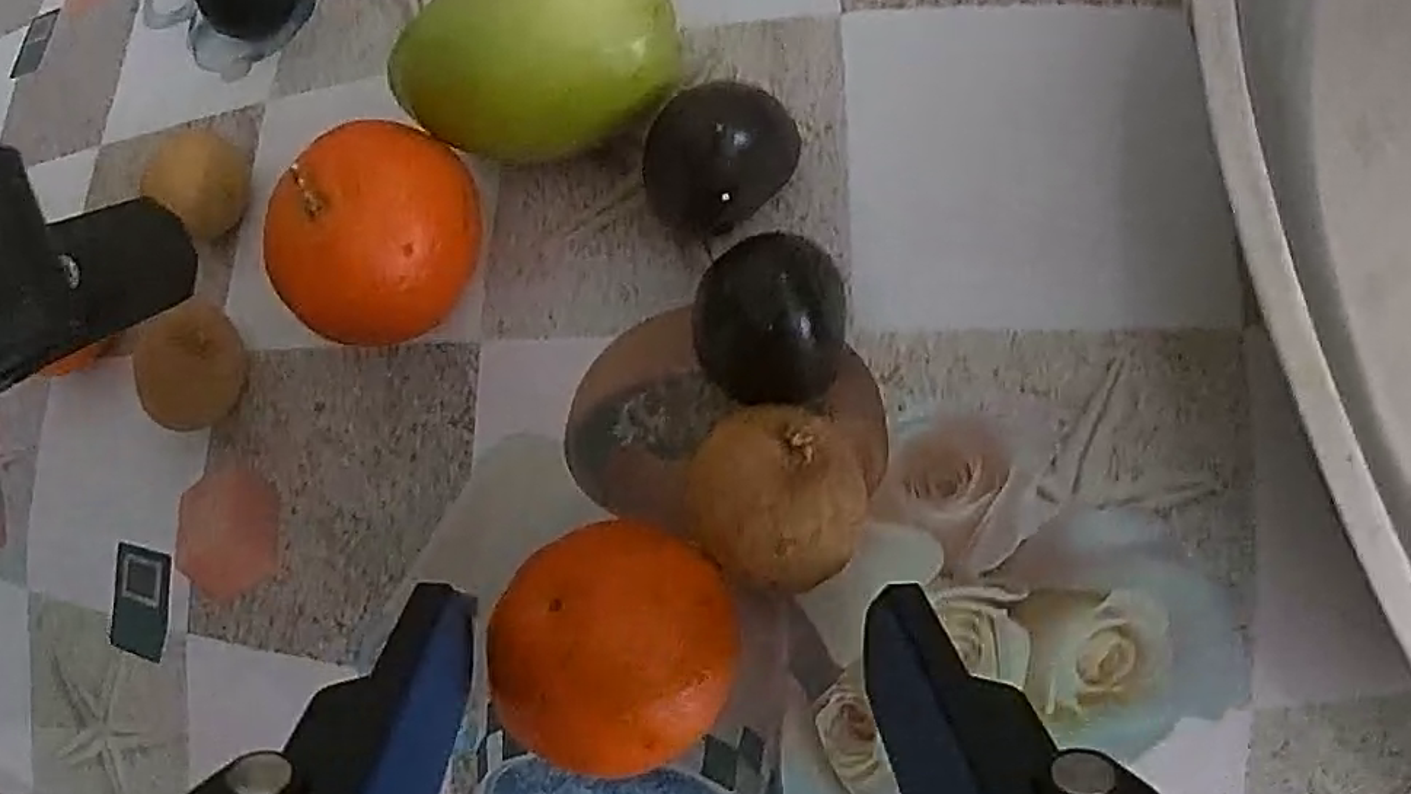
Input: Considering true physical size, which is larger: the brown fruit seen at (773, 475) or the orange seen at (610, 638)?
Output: orange
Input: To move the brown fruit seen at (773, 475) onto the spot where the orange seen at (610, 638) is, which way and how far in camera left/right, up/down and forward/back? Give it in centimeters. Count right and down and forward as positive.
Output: (-2.2, +2.1, -0.6)
